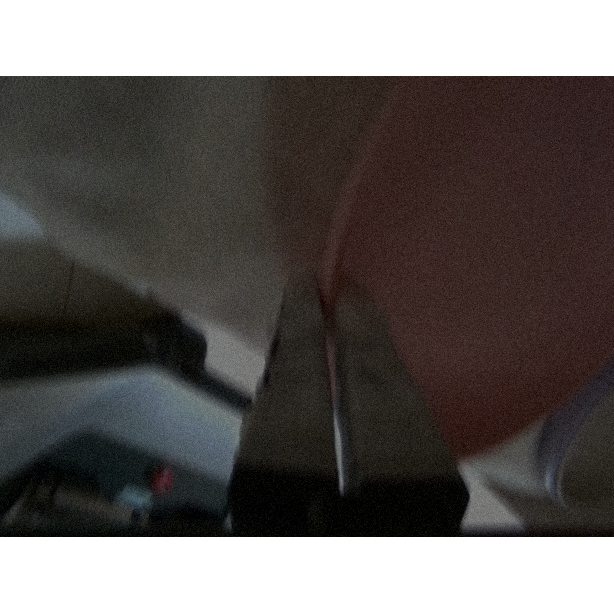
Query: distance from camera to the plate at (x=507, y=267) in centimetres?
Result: 19.7
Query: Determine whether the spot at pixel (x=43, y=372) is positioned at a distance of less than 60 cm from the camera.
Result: yes
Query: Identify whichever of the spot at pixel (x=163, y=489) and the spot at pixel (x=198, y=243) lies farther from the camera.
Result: spot at pixel (x=163, y=489)
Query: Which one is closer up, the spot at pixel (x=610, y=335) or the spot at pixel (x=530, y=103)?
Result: spot at pixel (x=530, y=103)
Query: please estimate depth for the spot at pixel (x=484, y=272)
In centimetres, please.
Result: 19.2
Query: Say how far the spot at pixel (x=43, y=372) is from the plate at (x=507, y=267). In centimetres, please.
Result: 40.1
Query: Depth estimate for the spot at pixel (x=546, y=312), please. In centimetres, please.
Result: 21.5
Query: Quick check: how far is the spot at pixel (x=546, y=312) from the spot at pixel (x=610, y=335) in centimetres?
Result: 3.3
